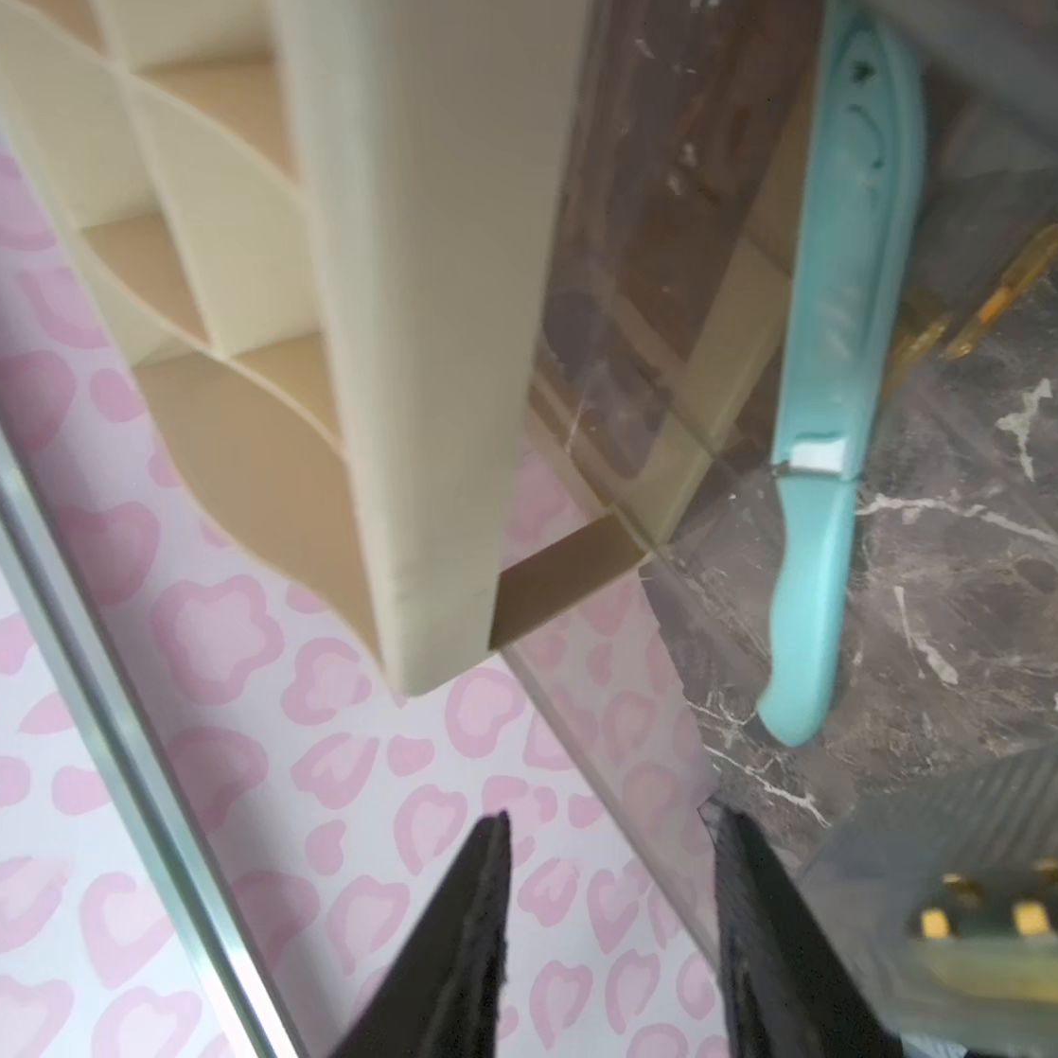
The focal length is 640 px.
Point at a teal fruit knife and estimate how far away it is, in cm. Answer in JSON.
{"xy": [863, 180], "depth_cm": 10.9}
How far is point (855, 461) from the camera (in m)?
0.13
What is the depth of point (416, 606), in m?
0.15
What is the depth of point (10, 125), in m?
0.13
